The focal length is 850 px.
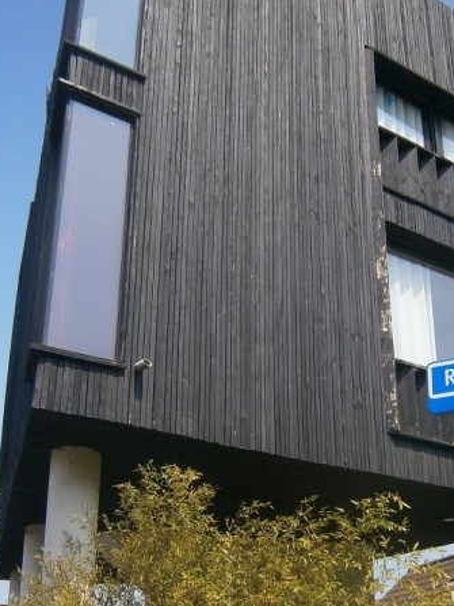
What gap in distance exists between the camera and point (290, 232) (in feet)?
32.1

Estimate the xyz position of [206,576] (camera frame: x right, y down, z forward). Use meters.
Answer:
(-0.13, 1.76, 5.38)

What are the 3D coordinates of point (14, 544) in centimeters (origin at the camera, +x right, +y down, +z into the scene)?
(-338, 383, 1350)

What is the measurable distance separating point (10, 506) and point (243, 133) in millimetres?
5368

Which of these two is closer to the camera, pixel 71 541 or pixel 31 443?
pixel 71 541

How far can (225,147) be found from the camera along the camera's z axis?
9.73m

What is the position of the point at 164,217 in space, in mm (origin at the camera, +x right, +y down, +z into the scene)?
(-627, -858, 8833)

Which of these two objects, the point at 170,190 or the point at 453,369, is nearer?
the point at 453,369

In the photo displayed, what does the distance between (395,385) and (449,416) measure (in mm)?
928

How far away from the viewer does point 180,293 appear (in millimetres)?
8604

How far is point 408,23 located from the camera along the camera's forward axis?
12807 millimetres

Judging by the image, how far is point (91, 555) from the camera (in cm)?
682

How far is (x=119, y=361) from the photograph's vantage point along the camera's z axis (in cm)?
793

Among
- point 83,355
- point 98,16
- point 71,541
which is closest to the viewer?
point 71,541

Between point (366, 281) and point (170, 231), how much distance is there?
2.64 meters

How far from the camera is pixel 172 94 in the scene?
9.56 meters

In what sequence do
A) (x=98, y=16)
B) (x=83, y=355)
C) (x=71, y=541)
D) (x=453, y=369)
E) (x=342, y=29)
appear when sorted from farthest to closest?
(x=342, y=29), (x=98, y=16), (x=83, y=355), (x=71, y=541), (x=453, y=369)

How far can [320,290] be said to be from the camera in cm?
966

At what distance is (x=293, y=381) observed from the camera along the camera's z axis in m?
8.97

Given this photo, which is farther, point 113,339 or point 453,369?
point 113,339

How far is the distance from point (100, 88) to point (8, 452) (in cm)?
563

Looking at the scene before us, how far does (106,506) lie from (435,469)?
4229 mm

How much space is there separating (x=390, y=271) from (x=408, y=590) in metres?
5.68
